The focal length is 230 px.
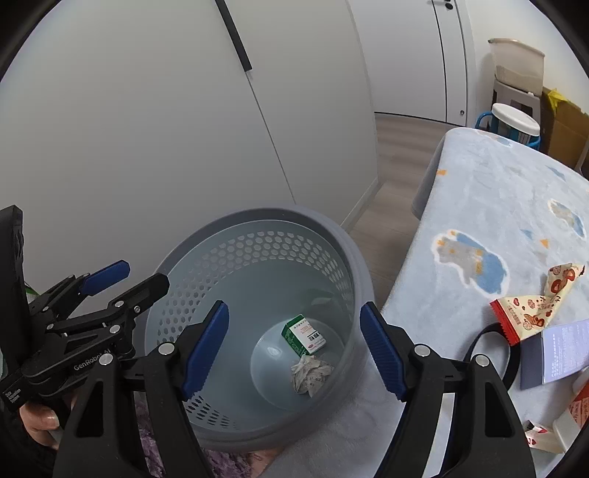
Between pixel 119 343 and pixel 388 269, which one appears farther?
pixel 388 269

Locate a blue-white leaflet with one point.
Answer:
(560,348)

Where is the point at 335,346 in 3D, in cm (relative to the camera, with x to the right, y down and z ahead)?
(6.9, 17.0, 35.4)

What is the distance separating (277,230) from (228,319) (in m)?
0.181

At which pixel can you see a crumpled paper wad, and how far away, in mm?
(310, 374), 326 mm

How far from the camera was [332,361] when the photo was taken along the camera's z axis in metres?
0.346

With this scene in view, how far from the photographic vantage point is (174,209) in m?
0.329

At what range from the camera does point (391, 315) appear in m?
0.161

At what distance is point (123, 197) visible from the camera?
10.00 inches

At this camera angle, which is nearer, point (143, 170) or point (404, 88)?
point (143, 170)

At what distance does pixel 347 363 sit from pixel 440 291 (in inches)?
3.93

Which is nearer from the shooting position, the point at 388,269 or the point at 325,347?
the point at 325,347

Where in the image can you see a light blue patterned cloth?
(490,191)

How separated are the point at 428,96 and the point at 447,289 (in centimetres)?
169.5

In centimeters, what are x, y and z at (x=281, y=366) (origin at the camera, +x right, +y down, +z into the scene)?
(-2.4, 22.2, 37.6)

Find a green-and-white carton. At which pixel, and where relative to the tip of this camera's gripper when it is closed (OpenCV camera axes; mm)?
[304,334], offset (15, 120, 253)

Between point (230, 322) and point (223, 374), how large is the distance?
0.097 metres

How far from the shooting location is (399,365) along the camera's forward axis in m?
0.068

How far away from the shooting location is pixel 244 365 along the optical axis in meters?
0.382

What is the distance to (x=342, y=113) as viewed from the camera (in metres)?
0.576

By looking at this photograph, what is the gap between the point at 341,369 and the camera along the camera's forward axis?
0.418 ft
